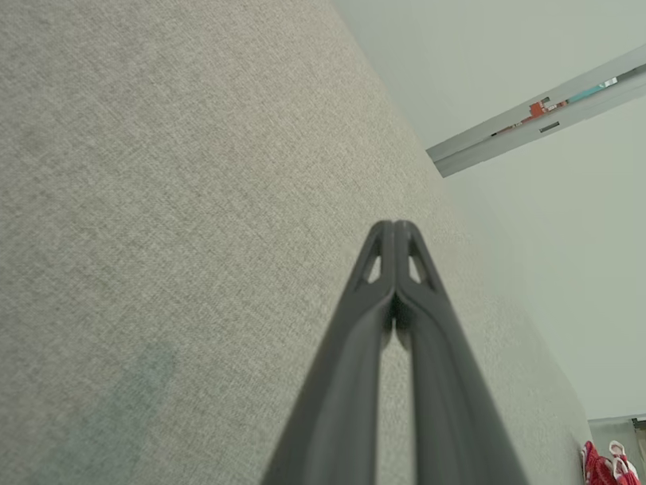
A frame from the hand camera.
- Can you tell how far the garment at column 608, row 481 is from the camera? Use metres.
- 0.460 meters
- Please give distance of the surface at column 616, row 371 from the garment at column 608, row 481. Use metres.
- 0.664 meters
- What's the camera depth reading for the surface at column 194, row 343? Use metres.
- 0.171 meters
